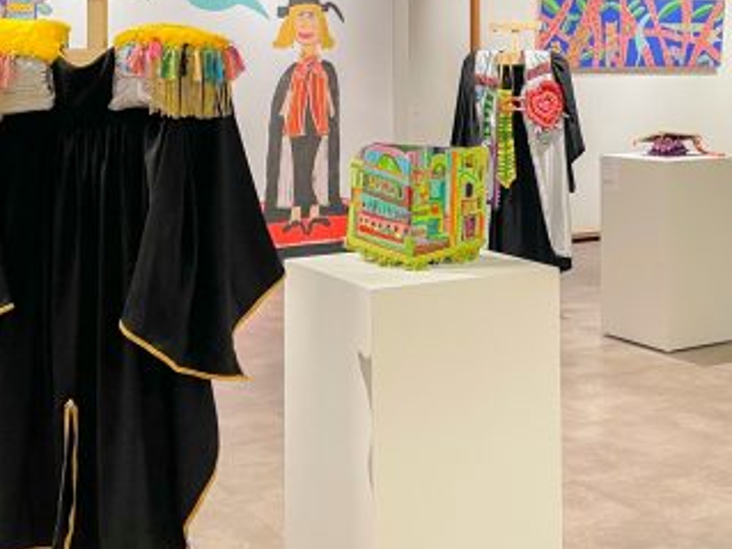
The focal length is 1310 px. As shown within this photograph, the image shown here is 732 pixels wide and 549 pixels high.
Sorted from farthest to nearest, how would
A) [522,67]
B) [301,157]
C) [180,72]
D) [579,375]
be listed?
[301,157] → [522,67] → [579,375] → [180,72]

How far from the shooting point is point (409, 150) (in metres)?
3.34

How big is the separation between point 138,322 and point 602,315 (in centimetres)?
508

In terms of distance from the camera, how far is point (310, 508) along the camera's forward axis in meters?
3.47

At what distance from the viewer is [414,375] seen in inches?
123

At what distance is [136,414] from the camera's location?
300 centimetres

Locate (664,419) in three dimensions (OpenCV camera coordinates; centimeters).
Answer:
(130, 63, 568)

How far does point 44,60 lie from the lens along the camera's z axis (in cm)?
287

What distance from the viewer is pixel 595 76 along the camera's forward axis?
441 inches

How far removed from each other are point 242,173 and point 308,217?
692 cm

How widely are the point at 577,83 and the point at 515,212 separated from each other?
343 cm

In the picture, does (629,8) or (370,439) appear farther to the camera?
(629,8)

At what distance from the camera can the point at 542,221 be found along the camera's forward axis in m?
8.05

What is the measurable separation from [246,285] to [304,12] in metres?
6.93

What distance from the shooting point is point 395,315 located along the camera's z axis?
3091mm

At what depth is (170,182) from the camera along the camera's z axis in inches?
114

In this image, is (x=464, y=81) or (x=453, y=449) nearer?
(x=453, y=449)

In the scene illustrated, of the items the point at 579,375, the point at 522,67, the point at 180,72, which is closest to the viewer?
the point at 180,72

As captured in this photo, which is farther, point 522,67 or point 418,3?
point 418,3

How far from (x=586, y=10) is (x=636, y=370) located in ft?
17.2

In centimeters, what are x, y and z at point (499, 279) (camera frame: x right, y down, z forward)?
(33, 1, 323)

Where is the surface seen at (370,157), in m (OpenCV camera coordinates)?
(0.01, -0.31, 3.49)

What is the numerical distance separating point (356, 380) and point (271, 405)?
2.96m
